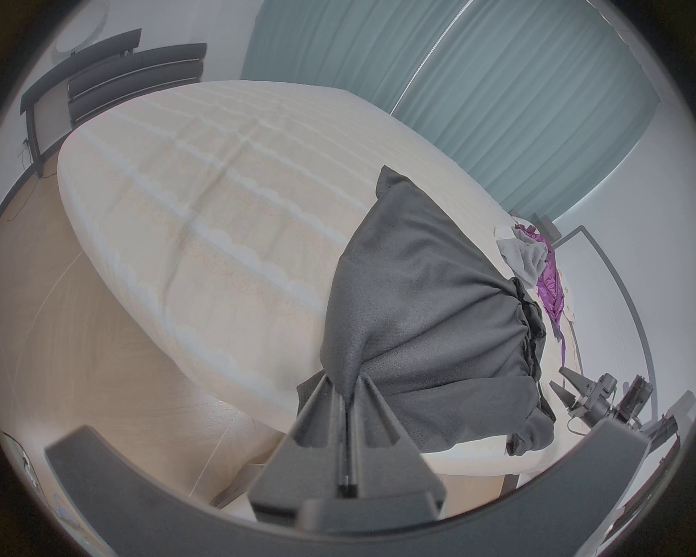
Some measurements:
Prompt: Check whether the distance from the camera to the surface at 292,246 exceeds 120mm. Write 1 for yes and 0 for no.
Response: 1

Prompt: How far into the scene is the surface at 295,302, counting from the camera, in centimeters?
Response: Around 14.1cm.

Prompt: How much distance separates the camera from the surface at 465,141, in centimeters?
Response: 109.8cm, roughly.

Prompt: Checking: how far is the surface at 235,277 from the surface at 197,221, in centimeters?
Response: roughly 6.6cm

